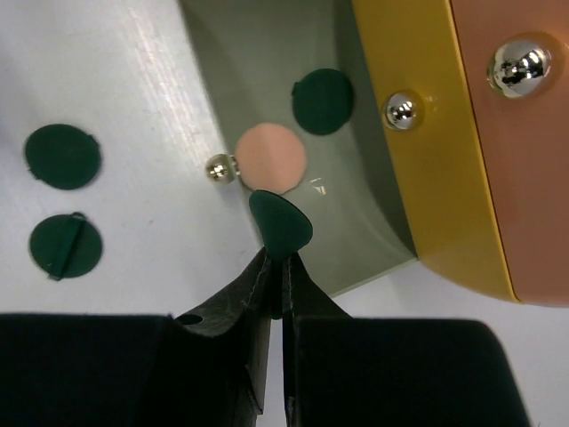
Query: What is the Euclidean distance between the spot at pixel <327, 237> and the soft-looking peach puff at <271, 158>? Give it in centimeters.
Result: approx 7.8 cm
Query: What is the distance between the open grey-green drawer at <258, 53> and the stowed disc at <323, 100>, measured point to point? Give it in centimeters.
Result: I'd say 6.3 cm.
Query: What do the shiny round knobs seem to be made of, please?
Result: Polished metal, it seems.
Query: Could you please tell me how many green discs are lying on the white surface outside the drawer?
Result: Two green discs.
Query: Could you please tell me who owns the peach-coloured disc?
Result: I'm sorry, but I can't tell who owns it from a photo.
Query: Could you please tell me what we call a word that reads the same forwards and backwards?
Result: Such a word is called a palindrome.
